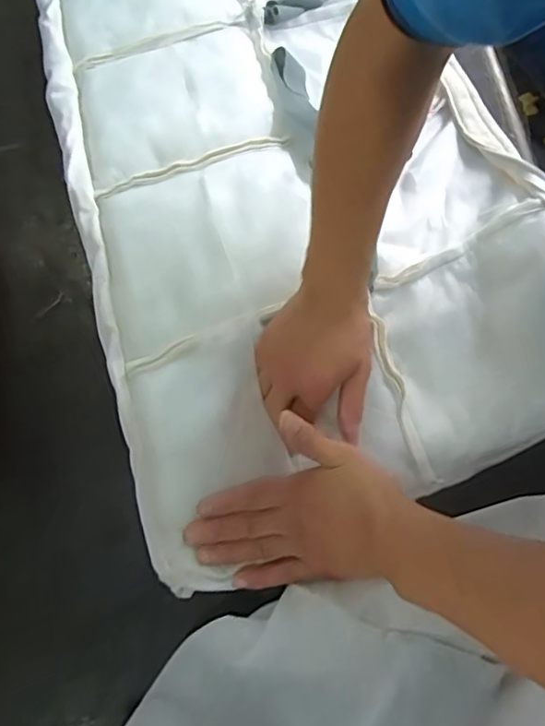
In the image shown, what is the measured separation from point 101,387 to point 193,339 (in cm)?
10.4

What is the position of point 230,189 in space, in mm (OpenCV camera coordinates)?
(-42, -178, 526)

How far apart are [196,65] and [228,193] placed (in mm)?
174

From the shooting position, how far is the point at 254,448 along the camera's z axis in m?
0.490

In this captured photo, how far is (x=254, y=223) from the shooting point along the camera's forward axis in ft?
1.692

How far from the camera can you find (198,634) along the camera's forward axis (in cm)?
48.4

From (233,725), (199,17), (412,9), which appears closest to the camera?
(412,9)

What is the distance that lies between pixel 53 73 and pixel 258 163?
28.4cm

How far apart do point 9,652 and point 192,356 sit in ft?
0.864

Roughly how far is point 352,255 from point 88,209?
284 millimetres

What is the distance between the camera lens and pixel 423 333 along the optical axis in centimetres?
52.5

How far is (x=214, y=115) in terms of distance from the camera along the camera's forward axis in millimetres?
547

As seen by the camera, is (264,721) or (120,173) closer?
(264,721)

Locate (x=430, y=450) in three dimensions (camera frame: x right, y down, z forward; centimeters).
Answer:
(13.8, 6.6, 49.9)

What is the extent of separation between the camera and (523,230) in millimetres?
516

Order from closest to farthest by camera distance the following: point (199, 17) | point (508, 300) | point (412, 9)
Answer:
point (412, 9) < point (508, 300) < point (199, 17)

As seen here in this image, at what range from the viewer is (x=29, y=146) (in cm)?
60.2

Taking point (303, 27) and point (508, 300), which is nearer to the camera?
point (508, 300)

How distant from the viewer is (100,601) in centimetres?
51.8

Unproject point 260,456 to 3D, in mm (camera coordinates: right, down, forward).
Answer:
(-8, 67, 488)

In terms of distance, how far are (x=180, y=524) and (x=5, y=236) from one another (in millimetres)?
345

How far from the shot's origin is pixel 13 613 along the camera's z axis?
52.0 centimetres

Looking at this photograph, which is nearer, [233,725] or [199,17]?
[233,725]
